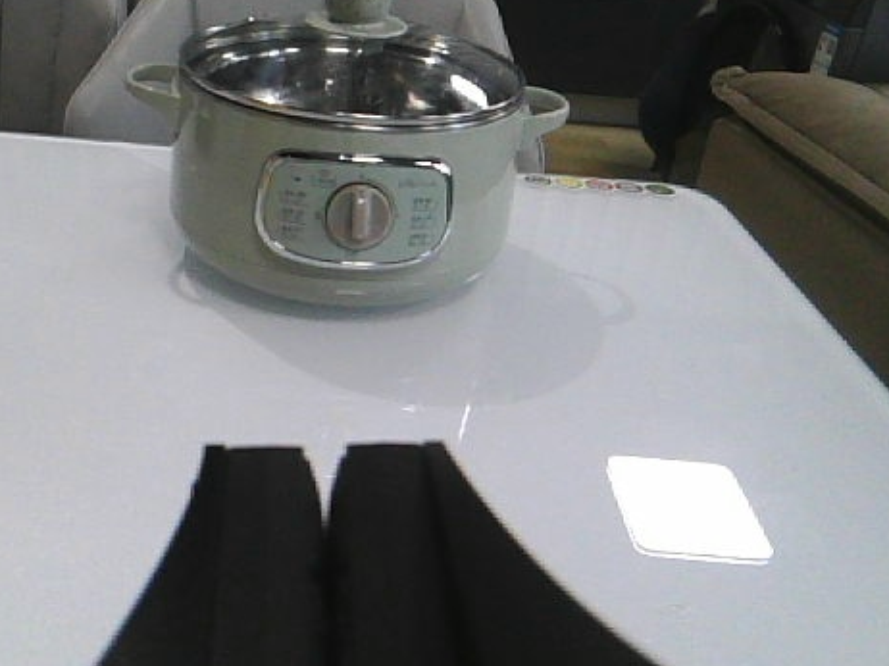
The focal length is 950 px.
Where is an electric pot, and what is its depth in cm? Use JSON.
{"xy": [349, 137], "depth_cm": 55.8}
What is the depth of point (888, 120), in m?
1.33
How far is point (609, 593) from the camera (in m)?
0.42
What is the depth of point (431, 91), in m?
0.61
